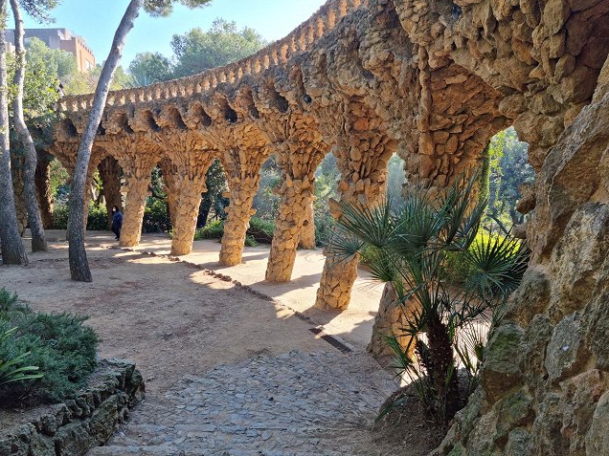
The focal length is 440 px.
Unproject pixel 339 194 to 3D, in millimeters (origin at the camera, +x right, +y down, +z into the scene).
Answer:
(679, -655, 8695)

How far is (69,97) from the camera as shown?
1740 centimetres

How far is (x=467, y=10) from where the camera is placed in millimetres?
4189

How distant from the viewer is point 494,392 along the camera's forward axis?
2327mm

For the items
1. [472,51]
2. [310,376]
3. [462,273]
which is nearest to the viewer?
[462,273]

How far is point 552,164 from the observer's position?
7.85 feet

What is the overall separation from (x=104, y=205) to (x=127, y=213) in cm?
852

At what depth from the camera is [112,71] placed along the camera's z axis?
11386 millimetres

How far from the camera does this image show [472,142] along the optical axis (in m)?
5.86

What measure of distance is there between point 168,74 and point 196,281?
25886mm

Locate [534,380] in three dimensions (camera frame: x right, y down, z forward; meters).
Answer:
(1.07, 0.71, 2.09)

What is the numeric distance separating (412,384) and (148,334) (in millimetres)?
4827

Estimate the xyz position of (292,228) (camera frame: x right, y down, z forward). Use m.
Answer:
(-0.30, 0.02, 10.79)

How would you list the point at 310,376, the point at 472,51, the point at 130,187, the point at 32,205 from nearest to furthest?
the point at 472,51
the point at 310,376
the point at 32,205
the point at 130,187

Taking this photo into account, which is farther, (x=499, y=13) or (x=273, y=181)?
(x=273, y=181)

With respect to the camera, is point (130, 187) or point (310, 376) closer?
point (310, 376)

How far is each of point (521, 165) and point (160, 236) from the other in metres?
19.3

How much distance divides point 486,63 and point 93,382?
4.69 meters

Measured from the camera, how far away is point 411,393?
12.6 ft

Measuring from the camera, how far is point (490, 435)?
2.20 metres

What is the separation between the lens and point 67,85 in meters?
29.5

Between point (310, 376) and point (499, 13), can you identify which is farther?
point (310, 376)

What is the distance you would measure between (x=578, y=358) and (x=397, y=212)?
82.9 inches
